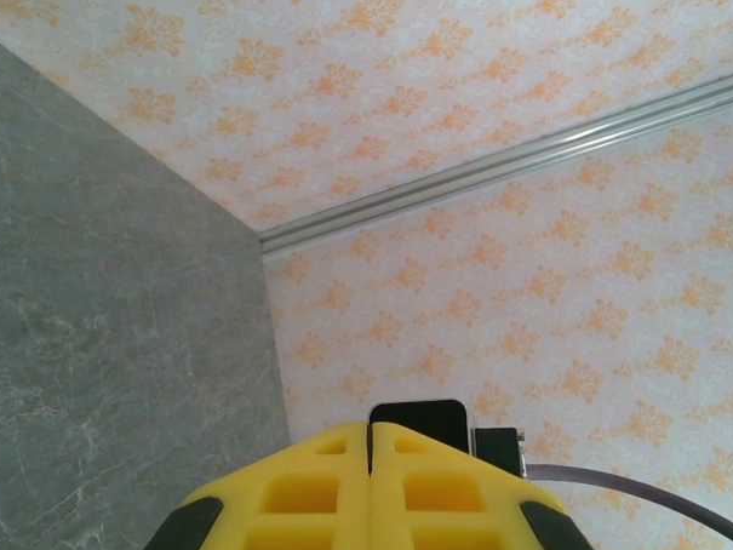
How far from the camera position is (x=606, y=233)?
68.8 cm

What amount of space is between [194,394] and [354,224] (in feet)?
1.304

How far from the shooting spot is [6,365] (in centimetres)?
30.0

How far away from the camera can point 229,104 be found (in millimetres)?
518

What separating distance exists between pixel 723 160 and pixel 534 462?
50.1 centimetres

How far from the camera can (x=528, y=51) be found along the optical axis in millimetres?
542

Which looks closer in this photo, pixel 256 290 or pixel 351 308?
pixel 256 290

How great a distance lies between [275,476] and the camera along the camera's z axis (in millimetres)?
71

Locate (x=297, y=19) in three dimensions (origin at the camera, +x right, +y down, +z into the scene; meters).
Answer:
(-0.064, -0.236, 0.436)

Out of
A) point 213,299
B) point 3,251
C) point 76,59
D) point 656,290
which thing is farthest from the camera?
point 656,290

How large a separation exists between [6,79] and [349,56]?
0.301 metres

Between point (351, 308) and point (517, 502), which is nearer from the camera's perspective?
point (517, 502)

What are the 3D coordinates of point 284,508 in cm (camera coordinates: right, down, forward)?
(-1.2, 3.5, 7.2)

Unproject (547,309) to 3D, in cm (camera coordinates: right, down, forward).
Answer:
(25.9, 5.0, 68.4)

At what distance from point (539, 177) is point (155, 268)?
563 mm

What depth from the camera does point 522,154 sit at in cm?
72.8

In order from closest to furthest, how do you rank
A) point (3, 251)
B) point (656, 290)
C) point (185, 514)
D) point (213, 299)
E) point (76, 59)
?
point (185, 514) → point (3, 251) → point (76, 59) → point (213, 299) → point (656, 290)

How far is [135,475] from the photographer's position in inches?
14.82

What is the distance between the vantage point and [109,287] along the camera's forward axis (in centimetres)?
40.9

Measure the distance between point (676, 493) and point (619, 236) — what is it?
0.339m

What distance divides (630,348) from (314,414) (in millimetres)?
460

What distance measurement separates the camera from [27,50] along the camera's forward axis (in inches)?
15.49

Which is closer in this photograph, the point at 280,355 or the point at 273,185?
the point at 273,185
